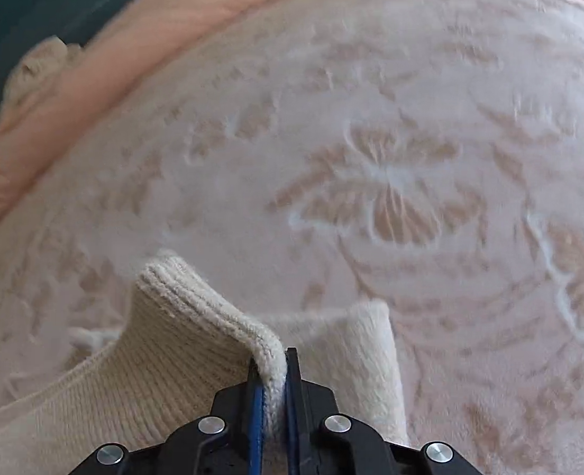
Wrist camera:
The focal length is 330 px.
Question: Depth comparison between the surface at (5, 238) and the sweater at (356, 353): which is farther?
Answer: surface at (5, 238)

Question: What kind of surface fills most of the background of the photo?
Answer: A soft, patterned fabric

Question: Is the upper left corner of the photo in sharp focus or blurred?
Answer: Blurred

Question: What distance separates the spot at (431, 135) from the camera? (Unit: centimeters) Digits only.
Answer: 24.1

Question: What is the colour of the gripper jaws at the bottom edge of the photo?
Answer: Black

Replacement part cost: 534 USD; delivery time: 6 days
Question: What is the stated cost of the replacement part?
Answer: 534 USD

